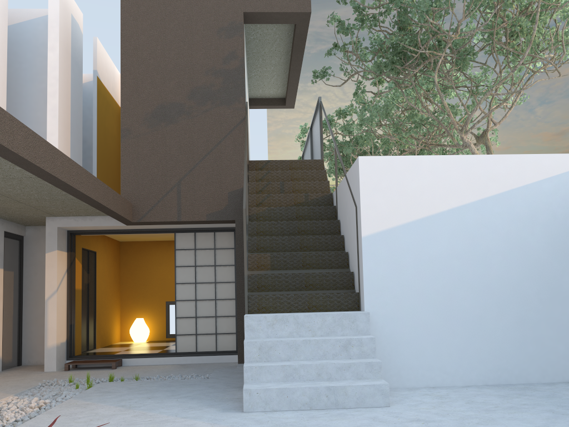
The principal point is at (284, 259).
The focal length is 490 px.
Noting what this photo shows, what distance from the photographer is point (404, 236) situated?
4.77 m

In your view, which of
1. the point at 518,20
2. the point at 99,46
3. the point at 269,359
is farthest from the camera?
the point at 99,46

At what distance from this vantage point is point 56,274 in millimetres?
6974

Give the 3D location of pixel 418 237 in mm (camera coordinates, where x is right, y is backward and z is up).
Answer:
(1300, -4774, 221)

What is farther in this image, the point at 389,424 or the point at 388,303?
the point at 388,303

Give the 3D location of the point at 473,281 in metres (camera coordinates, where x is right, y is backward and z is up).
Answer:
(1.83, -4.76, -0.21)

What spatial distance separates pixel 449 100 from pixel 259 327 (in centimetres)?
1659

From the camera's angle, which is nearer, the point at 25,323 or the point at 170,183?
the point at 170,183

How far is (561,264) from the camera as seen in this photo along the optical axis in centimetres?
482

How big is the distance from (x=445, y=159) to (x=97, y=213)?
4.69m

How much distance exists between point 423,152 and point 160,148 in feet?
28.9

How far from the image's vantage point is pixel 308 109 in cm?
1951

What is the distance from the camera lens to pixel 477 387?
459cm

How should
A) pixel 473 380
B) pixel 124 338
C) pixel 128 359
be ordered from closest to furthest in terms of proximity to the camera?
pixel 473 380 < pixel 128 359 < pixel 124 338

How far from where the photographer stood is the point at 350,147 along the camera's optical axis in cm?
1210

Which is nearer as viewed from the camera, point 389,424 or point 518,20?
point 389,424

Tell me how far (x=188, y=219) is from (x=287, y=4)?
11.3 feet

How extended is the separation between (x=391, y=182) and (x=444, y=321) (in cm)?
144

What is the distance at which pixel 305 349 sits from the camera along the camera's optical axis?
428 centimetres

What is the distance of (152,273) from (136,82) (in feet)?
14.2

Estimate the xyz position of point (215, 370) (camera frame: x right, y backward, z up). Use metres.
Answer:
(-0.87, -6.17, -1.38)

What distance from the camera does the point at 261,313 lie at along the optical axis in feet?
15.8

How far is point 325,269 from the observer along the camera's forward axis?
17.7ft
